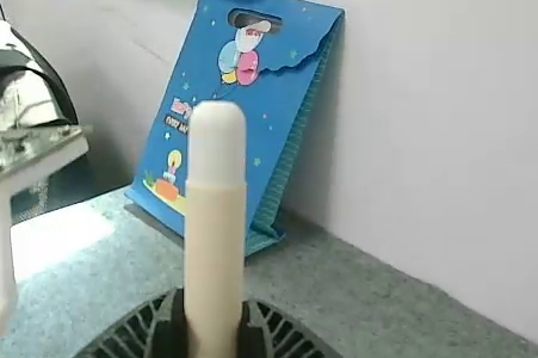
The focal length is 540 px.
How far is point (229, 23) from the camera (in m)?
0.56
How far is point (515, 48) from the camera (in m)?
0.40
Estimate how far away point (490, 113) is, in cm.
42.7
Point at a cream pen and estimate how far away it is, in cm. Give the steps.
Location: (214, 276)
Opposite edges: (185, 295), (242, 295)
Apparent span = 242 - 185 = 57 px
Physical span ≈ 1.3 cm
Depth = focal length × physical span / apparent span = 540 × 1.3 / 57 = 12.3 cm
